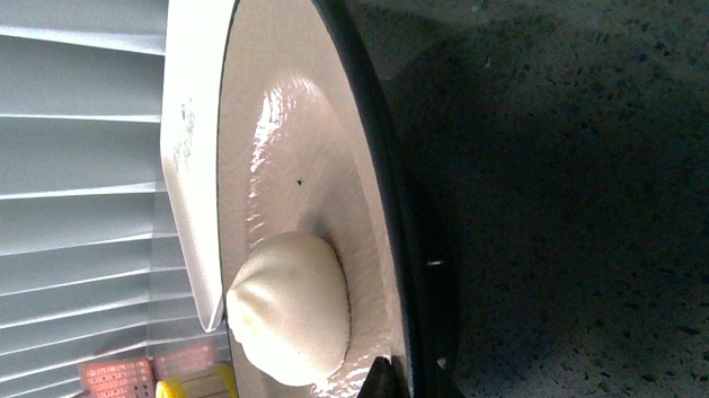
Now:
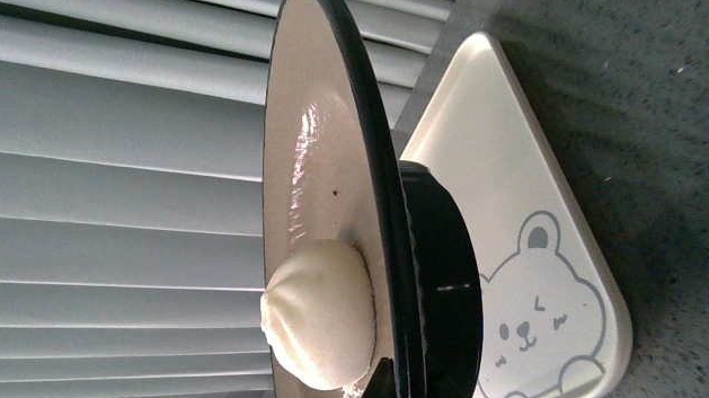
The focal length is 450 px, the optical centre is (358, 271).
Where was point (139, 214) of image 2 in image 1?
out of view
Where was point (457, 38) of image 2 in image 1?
out of view
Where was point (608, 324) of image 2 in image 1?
out of view
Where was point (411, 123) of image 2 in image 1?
out of view
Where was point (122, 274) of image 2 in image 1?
out of view
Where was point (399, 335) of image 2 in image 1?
on the gripper
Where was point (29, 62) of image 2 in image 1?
out of view
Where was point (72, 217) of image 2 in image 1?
out of view
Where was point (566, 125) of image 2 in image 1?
out of view
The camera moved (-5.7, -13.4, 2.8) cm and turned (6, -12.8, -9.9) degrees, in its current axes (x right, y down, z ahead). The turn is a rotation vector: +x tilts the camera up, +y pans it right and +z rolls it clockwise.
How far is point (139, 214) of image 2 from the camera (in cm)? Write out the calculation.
Same point in image 1: out of view, so can't triangulate
Estimated depth ≈ 55.0 cm
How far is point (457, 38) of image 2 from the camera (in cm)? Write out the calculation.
Same point in image 1: out of view, so can't triangulate
Estimated depth ≈ 35.6 cm
